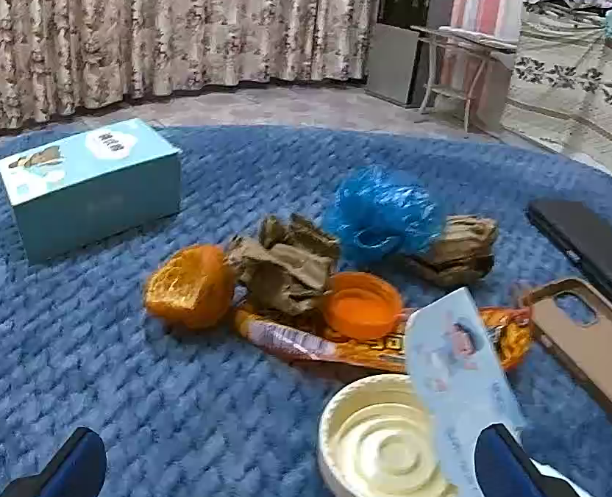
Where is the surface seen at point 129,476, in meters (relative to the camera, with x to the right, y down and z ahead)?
(-0.064, 0.081, 0.140)

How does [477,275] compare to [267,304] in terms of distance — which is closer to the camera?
[267,304]

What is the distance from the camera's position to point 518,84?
6.381ft

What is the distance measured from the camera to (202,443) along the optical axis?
157 millimetres

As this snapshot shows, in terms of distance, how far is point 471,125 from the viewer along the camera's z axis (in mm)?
2507

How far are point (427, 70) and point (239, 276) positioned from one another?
8.973ft

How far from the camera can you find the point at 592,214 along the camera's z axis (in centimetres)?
34.8

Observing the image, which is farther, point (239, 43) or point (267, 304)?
point (239, 43)

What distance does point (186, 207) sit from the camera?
29.7 centimetres

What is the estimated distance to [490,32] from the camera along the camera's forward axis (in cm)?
239.8

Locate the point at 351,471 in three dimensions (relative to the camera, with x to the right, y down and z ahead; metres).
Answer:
(0.017, 0.080, 0.149)

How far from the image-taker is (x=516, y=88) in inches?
77.44

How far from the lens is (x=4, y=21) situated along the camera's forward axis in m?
1.529

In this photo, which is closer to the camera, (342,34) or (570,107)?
(570,107)

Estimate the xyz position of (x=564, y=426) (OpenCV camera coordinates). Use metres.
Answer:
(0.120, 0.078, 0.173)

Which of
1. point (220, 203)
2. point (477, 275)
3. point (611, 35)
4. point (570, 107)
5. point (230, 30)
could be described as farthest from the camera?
point (230, 30)

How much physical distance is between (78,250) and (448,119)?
2.636 metres

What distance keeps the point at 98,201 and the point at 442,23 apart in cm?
283.0

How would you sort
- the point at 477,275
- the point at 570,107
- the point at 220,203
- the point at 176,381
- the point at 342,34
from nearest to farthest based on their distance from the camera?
1. the point at 176,381
2. the point at 477,275
3. the point at 220,203
4. the point at 570,107
5. the point at 342,34

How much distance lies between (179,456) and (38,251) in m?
0.154

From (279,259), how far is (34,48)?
7.001 ft

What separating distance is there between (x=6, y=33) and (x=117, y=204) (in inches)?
80.29

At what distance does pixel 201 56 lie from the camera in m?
2.341
